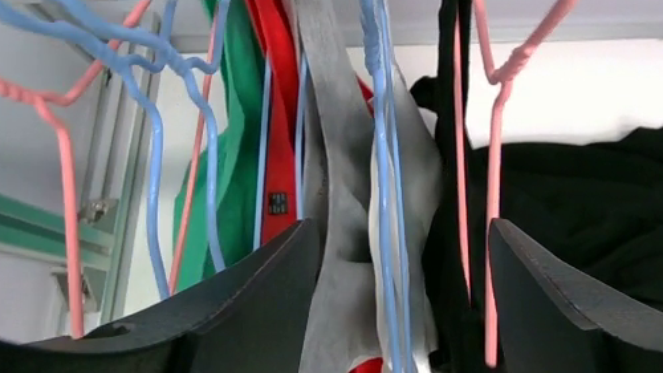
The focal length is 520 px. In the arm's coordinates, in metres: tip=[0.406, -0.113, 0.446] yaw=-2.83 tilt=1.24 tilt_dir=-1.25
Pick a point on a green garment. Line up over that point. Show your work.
Green garment: at (240, 60)
Where the gripper would land: (416, 324)
Offset right in the picture ≈ -0.112 m
Offset up in the picture ≈ 0.148 m
Picture right, in the arm's axes = (cos(yaw), sin(yaw)) = (cos(-2.83), sin(-2.83)) = (-0.952, -0.307)
Picture up, in the arm's axes = (-sin(yaw), cos(yaw)) = (0.307, -0.952)
Move = offset right · picture right + offset up · picture up = -0.112 · (-0.952, -0.307) + 0.148 · (0.307, -0.952) = (0.152, -0.107) m
Target = tip + move = (0.406, -0.113) + (0.152, -0.107) = (0.558, -0.220) m
Length of the move = √(0.152² + (-0.107)²) = 0.186 m
Lined up already (within 0.02 m)? 0.186 ≥ 0.02, so no
